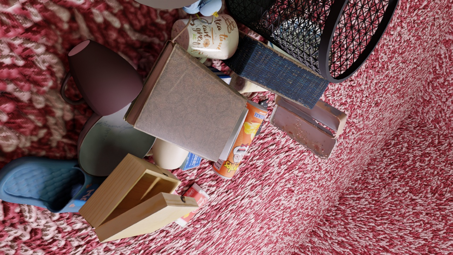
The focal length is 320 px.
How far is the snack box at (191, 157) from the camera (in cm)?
69.6
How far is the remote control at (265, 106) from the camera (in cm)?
93.9
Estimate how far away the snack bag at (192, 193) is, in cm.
88.2
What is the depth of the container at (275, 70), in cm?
65.2
